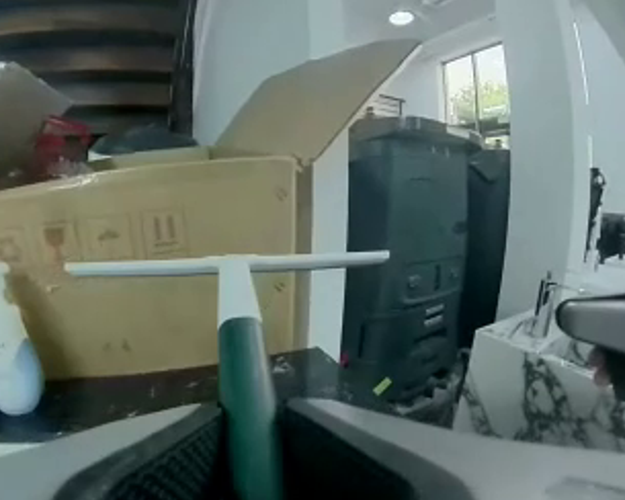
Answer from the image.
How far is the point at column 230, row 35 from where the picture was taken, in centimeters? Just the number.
113.4
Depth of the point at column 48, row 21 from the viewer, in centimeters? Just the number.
102.5
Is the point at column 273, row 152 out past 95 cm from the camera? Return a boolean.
false
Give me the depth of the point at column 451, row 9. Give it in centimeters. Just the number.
404.5
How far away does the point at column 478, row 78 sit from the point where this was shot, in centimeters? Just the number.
462.5
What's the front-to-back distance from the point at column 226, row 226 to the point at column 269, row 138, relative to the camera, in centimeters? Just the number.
17.1
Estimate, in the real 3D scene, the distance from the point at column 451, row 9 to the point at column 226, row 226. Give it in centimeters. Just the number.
570.4
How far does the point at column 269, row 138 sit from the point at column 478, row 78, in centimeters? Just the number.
563.9
